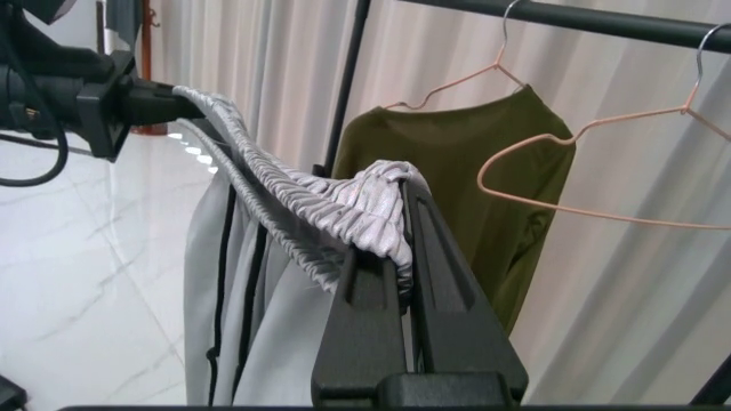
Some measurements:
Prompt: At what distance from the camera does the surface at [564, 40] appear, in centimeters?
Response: 104 centimeters or so.

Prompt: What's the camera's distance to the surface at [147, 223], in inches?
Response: Somewhere near 68 inches.

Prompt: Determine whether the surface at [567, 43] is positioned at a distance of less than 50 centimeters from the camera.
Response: no

